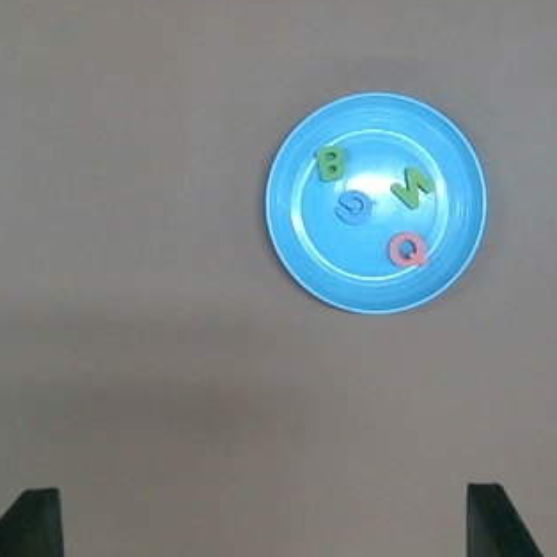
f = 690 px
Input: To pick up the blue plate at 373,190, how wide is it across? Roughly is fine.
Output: 20 centimetres.
